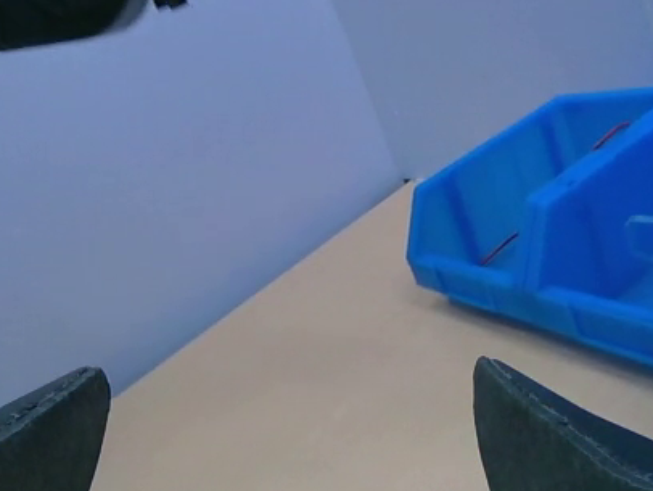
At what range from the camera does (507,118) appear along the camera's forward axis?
0.83 meters

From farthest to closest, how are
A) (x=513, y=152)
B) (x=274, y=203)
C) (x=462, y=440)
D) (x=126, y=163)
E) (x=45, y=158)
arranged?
(x=274, y=203)
(x=126, y=163)
(x=45, y=158)
(x=513, y=152)
(x=462, y=440)

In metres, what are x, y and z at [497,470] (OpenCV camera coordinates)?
(0.036, 0.047, 0.129)

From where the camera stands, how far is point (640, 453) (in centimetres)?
8.9

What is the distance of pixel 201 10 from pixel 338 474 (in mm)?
619

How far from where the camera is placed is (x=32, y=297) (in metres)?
0.72

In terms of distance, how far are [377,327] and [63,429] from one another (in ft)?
1.72

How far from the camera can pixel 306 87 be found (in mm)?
924

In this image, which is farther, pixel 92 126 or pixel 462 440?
pixel 92 126

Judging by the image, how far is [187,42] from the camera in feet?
2.69

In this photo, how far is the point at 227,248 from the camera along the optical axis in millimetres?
861

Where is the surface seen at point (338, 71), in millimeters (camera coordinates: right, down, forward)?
(17, -253, 956)

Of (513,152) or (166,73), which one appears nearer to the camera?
(513,152)

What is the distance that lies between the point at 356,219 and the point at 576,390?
57.7 centimetres

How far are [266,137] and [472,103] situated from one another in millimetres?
279

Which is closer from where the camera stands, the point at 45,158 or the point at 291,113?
the point at 45,158

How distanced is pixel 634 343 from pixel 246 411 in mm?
341

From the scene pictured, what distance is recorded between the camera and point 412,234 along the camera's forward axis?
596mm

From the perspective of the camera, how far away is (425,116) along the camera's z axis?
93.1cm

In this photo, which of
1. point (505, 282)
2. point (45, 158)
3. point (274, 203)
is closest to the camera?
point (505, 282)

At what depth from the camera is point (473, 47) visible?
809mm

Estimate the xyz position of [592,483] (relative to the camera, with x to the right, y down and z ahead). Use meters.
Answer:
(0.037, 0.033, 0.085)

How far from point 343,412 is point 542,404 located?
0.43m
